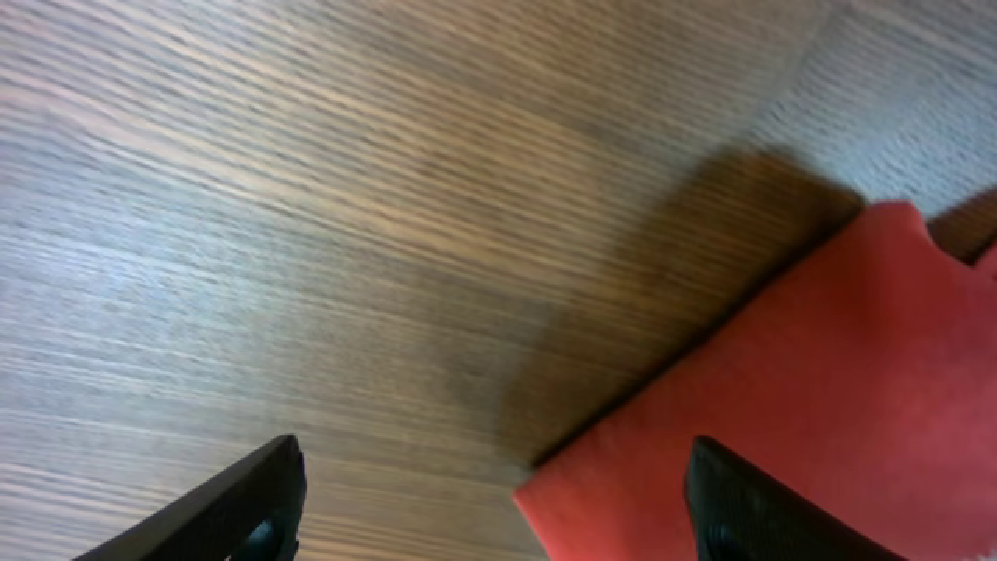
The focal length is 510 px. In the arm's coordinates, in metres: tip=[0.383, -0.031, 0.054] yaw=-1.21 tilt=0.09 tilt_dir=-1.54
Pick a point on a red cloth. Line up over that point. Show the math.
Red cloth: at (838, 384)
Going straight down, the gripper lands at: (477, 292)
Gap right in the picture ≈ 0.101 m
Gap up in the picture ≈ -0.017 m
Picture right, in the arm's axes = (cos(yaw), sin(yaw)) = (cos(-1.21), sin(-1.21)) = (0.353, -0.936)
Picture up, in the arm's axes = (-sin(yaw), cos(yaw)) = (0.936, 0.353)
Move = gap right * picture right + gap up * picture up = 0.101 * (0.353, -0.936) + (-0.017) * (0.936, 0.353) = (0.020, -0.101) m
Target = tip + move = (0.383, -0.031) + (0.020, -0.101) = (0.403, -0.132) m
Length of the move = sqrt(0.020^2 + (-0.101)^2) = 0.103 m
Lined up to begin with (within 0.02 m)? 0.103 >= 0.02, so no
